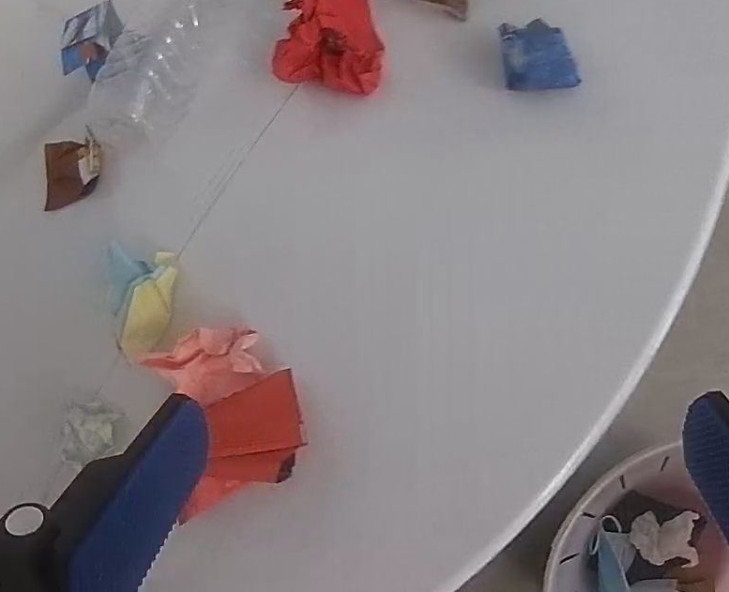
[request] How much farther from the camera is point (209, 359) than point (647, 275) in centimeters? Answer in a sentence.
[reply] From the viewpoint, point (209, 359) is farther than point (647, 275) by approximately 4.4 cm.
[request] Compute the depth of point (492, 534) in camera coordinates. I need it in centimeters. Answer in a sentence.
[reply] The distance between the camera and point (492, 534) comes out to 21.8 cm.
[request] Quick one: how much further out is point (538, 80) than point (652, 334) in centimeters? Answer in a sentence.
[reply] The front-to-back separation from point (652, 334) back to point (538, 80) is 3.7 cm.
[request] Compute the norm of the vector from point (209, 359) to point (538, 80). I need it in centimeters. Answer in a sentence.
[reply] Measured in 3D, the distance from point (209, 359) to point (538, 80) is 20.8 cm.
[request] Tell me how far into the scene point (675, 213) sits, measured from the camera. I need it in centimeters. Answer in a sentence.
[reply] Point (675, 213) is at a depth of 23.0 cm.
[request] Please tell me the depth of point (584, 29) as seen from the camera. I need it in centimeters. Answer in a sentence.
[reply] Point (584, 29) appears at a camera distance of 27.6 cm.
